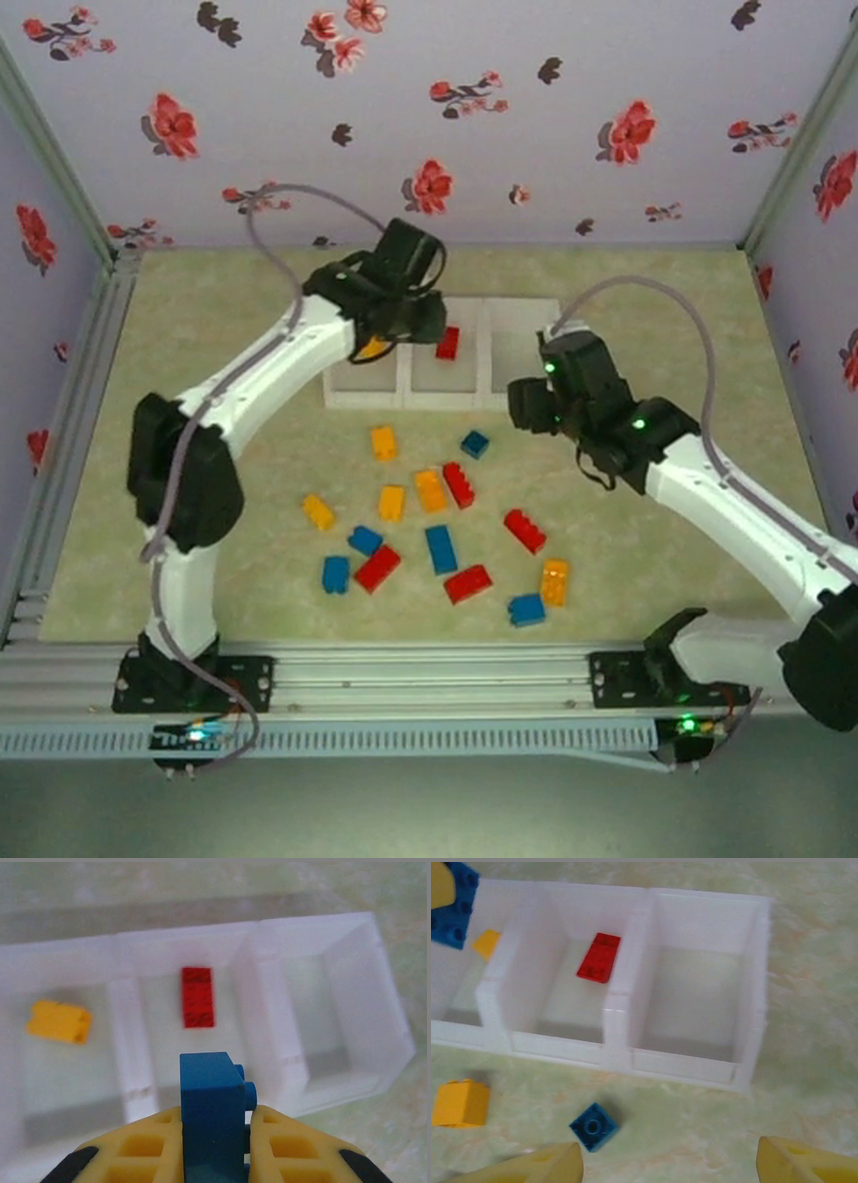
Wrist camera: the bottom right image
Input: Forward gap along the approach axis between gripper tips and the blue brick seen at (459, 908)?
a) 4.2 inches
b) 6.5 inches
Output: a
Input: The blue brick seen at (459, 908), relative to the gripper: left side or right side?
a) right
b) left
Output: b
